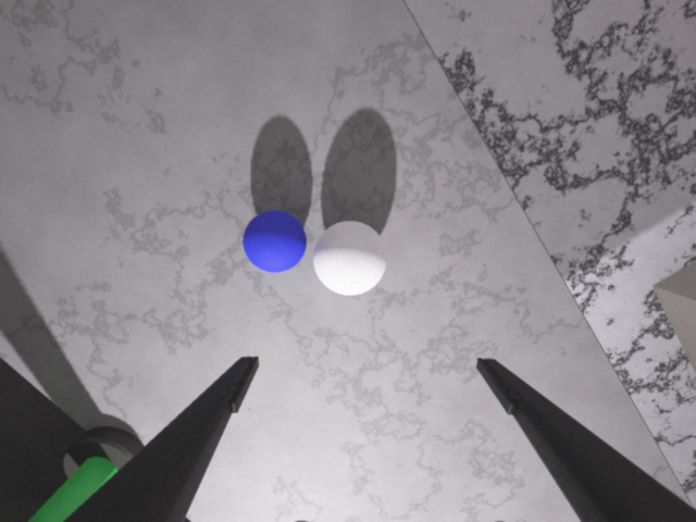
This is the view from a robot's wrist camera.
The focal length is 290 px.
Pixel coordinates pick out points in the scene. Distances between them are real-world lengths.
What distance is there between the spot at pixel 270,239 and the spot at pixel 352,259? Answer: 70 millimeters.
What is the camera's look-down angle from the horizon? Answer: 75°.
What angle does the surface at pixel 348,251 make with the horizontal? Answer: 23°.
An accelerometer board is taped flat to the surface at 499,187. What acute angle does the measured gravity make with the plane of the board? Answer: 90°.
